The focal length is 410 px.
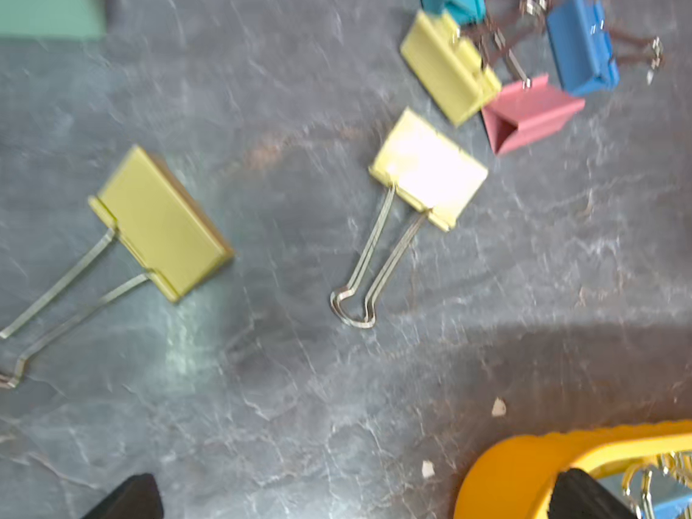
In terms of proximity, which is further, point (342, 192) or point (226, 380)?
point (342, 192)

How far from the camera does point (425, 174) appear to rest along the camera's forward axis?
0.202 metres

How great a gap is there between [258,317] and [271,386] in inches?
1.15

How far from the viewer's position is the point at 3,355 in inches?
6.25

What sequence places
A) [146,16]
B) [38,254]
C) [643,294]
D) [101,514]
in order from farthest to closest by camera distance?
1. [643,294]
2. [146,16]
3. [38,254]
4. [101,514]

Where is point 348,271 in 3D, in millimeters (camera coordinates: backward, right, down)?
(-201, 1, 6)

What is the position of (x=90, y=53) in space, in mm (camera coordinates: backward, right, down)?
(-183, -112, -85)

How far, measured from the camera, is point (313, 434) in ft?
0.610

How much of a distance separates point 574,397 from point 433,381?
3.49 inches

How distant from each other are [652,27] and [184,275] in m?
0.352

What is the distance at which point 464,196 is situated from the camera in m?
0.206

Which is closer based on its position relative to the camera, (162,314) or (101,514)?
(101,514)

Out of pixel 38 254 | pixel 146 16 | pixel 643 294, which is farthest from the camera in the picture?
pixel 643 294

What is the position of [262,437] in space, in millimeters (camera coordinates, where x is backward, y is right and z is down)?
(-180, -36, 73)

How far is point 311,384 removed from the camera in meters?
0.189

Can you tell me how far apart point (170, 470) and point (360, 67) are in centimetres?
20.1

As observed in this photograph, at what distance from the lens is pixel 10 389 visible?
158 mm

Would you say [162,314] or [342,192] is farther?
[342,192]

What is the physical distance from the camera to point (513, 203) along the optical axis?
0.235m

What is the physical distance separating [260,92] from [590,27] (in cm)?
20.0

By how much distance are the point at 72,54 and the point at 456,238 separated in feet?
0.648

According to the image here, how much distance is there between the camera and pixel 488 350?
0.216 m

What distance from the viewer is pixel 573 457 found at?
0.495 ft
